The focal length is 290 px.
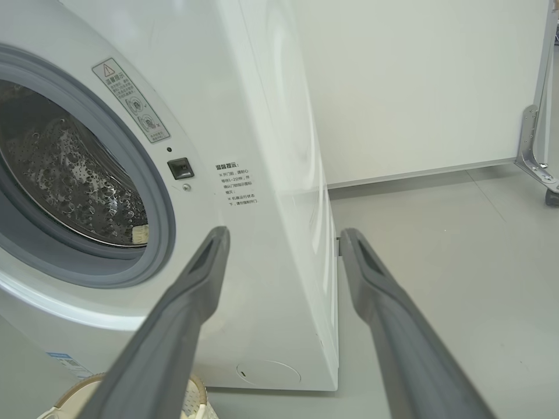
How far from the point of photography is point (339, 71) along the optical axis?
0.735 meters

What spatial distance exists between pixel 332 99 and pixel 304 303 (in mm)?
605

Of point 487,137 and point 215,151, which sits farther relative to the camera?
point 487,137

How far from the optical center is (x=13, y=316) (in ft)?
1.502

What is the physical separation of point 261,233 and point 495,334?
1.634ft

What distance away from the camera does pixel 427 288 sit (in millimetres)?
623

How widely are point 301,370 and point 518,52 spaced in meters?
0.862

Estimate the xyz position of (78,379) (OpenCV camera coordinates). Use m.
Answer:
(-0.448, 0.379, 0.612)

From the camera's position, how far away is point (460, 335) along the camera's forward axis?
0.521 meters

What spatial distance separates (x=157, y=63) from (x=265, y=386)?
0.498 metres

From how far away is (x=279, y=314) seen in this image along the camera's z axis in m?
0.360

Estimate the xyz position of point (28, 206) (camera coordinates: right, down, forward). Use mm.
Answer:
(-390, -5, 423)

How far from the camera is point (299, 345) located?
1.299ft

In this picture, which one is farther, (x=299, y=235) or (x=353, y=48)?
(x=353, y=48)

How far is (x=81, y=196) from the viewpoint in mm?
588

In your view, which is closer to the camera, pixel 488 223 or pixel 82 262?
pixel 82 262

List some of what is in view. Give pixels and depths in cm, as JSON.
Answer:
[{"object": "caster", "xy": [553, 196], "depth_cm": 71.0}]

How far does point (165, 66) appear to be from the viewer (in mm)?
208
